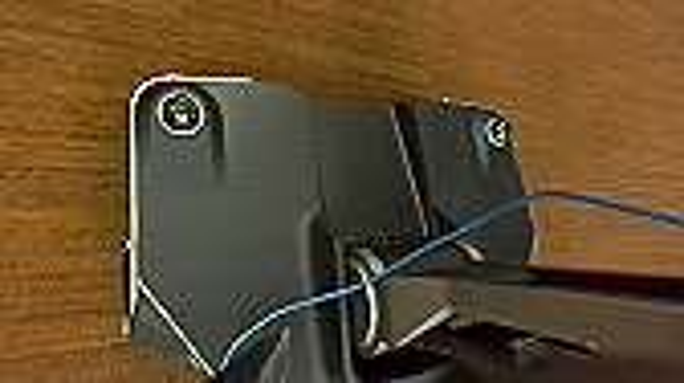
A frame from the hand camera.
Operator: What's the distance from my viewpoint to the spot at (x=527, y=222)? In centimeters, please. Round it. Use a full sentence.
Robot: The spot at (x=527, y=222) has a depth from the camera of 68 centimeters.
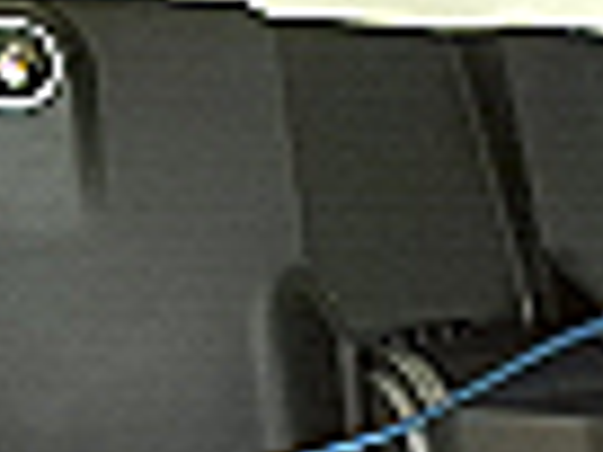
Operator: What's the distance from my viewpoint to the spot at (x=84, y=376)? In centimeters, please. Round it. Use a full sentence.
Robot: The spot at (x=84, y=376) has a depth from the camera of 45 centimeters.
